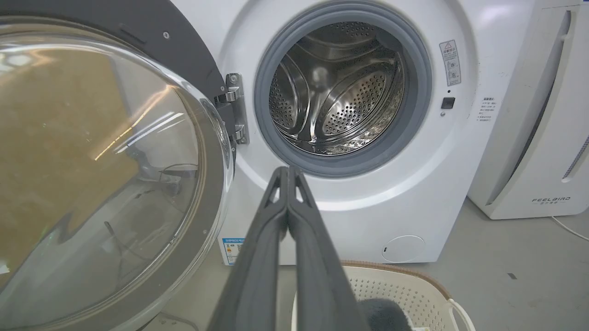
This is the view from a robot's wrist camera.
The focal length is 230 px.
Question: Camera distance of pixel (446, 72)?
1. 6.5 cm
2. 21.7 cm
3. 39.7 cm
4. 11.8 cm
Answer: 3

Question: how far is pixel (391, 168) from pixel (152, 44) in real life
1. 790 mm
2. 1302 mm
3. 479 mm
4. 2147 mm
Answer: 3

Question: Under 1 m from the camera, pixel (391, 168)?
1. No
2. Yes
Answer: 2

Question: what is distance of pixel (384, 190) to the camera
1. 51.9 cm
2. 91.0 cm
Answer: 1

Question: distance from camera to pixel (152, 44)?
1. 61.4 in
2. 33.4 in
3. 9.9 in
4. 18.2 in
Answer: 3

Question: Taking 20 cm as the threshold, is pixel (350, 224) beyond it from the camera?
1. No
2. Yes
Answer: 2

